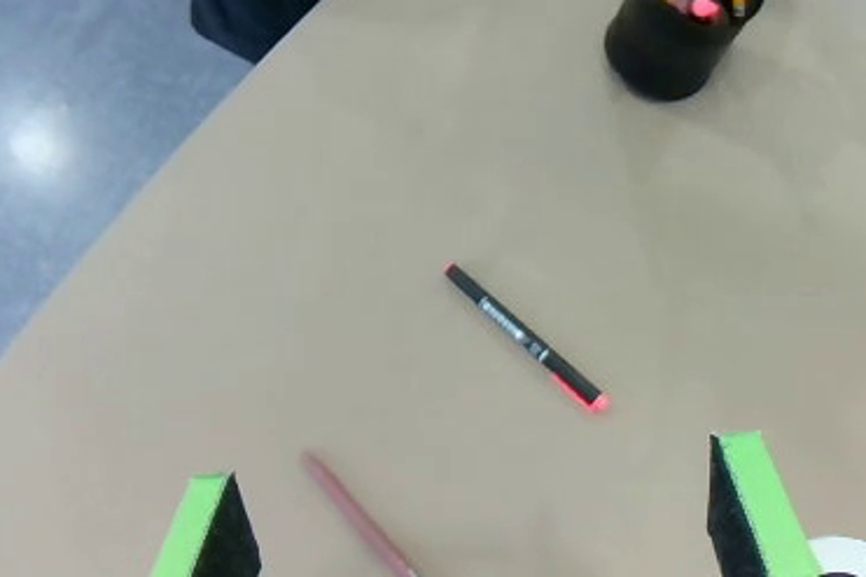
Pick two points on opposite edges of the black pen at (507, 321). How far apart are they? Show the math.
Actual span ≈ 13.4 cm
Edge pixels: (449, 268), (605, 409)
Apparent span = √((605 − 449)² + (409 − 268)²) = 210 px
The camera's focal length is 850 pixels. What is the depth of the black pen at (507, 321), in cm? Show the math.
Distance = focal length × actual span ÷ apparent span = 850 × 13.4 ÷ 210 = 54.2 cm
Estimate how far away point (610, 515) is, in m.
0.493
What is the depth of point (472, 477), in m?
0.507
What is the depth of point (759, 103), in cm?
59.0
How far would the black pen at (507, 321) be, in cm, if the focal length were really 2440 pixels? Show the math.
Distance = focal length × actual span ÷ apparent span = 2440 × 13.4 ÷ 210 = 155.7 cm
